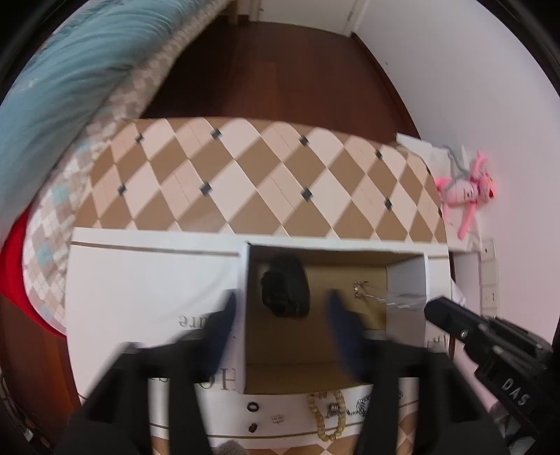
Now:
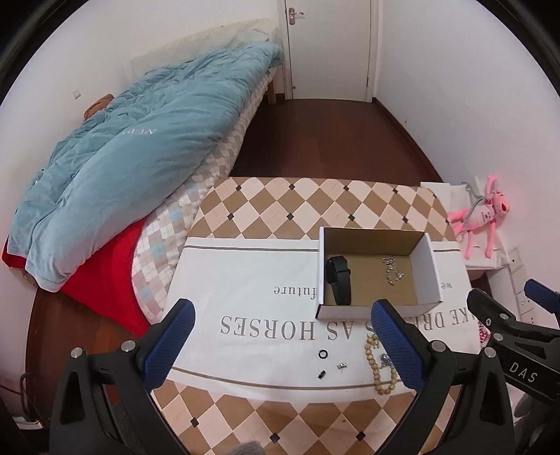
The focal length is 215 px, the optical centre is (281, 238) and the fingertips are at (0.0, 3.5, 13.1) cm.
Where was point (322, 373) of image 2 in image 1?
[253, 426]
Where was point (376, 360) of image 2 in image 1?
[321, 411]
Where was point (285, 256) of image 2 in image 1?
[192, 263]
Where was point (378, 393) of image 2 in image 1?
[321, 439]
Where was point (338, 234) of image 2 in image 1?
[274, 255]
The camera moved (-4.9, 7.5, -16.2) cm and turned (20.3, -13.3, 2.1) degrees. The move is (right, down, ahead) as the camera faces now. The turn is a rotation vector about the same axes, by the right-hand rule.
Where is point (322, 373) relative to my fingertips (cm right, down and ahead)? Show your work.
Same point in image 1: (253, 426)
Lens distortion: too large to triangulate
Depth by eye ~ 25.2 cm
Right of the camera ~ 5.7 cm
Down from the camera ~ 18.9 cm
From the fingertips = (right, down, depth) - fingertips = (5.7, 18.9, 25.2) - (0.0, 3.5, 13.1) = (5.7, 15.4, 12.1) cm
Would the fingertips close on that exact spot? no
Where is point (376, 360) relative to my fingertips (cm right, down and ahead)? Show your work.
Same point in image 1: (321, 411)
Lens distortion: too large to triangulate
Depth by eye ~ 25.6 cm
Right of the camera ~ 14.0 cm
Down from the camera ~ 18.0 cm
From the fingertips = (right, down, depth) - fingertips = (14.0, 18.0, 25.6) - (0.0, 3.5, 13.1) = (14.0, 14.5, 12.5) cm
Would the fingertips close on that exact spot? no
